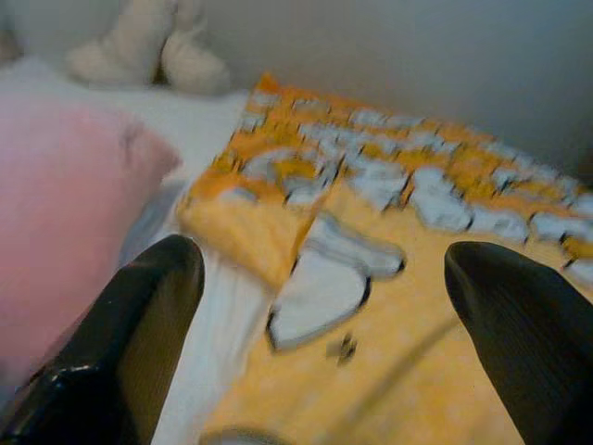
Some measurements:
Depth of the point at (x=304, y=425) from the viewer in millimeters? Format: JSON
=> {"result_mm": 254}
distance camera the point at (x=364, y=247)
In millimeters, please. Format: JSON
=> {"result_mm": 389}
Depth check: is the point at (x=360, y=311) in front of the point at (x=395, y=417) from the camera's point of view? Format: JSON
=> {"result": false}
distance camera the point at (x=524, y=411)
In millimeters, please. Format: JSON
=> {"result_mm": 73}
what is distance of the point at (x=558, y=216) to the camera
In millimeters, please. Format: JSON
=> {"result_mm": 662}
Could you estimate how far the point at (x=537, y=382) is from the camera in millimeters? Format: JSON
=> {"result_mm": 69}
